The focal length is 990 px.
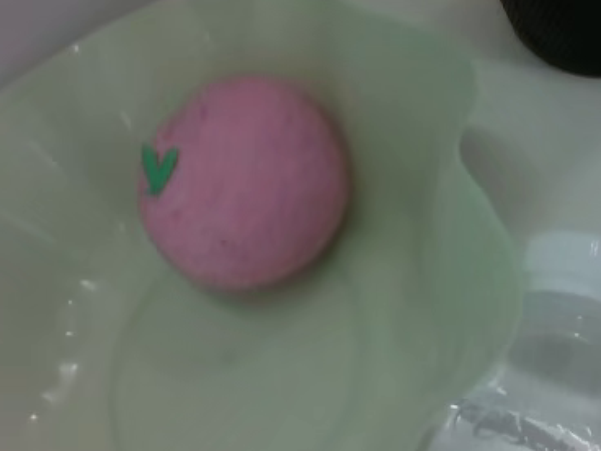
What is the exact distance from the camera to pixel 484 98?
1.041ft

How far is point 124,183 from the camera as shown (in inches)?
13.57

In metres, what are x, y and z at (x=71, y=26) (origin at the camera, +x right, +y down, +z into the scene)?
(-0.083, -0.072, 0.363)

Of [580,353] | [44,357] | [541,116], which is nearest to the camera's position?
[580,353]

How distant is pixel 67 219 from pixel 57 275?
19 millimetres

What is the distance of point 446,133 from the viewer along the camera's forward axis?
0.869 ft

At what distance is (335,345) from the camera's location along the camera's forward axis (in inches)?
11.93

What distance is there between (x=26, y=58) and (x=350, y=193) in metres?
0.129

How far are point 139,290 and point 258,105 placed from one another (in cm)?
9.3

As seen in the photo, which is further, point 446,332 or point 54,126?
point 54,126

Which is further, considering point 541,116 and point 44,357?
point 44,357

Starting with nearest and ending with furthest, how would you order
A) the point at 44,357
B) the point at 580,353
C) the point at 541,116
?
the point at 580,353 < the point at 541,116 < the point at 44,357

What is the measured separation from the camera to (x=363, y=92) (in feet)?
0.948

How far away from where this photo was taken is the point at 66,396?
0.338m

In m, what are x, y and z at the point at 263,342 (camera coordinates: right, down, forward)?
(-0.011, 0.037, 0.315)

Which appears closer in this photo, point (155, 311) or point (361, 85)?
point (361, 85)

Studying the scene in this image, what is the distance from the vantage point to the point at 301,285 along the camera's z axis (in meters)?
0.317

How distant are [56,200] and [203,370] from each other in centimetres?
7.8

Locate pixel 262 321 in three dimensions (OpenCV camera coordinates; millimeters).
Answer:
(-12, 30, 319)

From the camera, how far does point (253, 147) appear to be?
279 mm

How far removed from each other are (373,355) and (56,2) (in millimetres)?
170

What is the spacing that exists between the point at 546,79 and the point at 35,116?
168 mm

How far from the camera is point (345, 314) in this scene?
306mm
